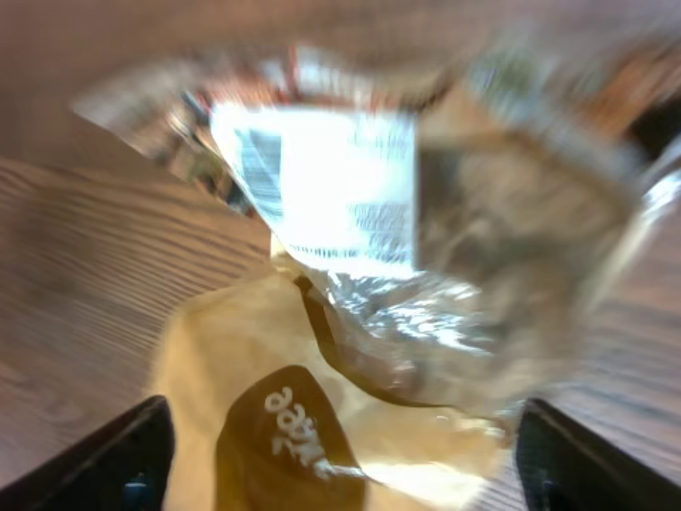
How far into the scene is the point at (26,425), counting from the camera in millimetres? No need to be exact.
356
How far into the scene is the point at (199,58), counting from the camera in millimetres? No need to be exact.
183
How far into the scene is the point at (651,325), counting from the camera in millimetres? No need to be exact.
133
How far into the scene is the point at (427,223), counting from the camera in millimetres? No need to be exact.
151
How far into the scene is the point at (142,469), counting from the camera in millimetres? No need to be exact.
82
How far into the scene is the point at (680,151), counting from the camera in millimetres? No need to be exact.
119
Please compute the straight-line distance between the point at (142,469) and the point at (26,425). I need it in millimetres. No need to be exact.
357
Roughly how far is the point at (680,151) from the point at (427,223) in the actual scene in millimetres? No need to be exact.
70
